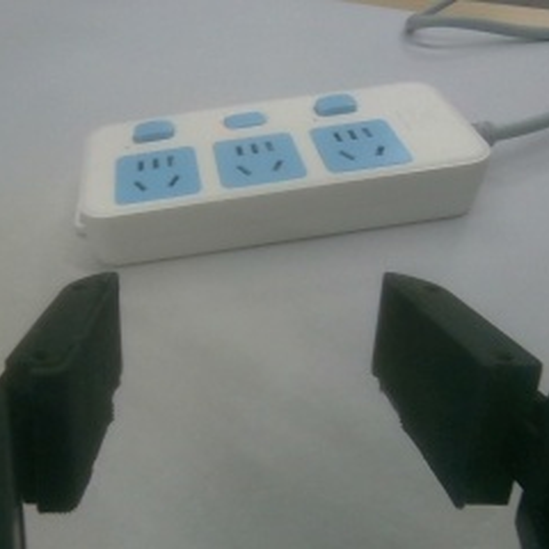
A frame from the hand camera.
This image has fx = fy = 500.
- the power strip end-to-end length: 16.4cm
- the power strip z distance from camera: 19.9cm
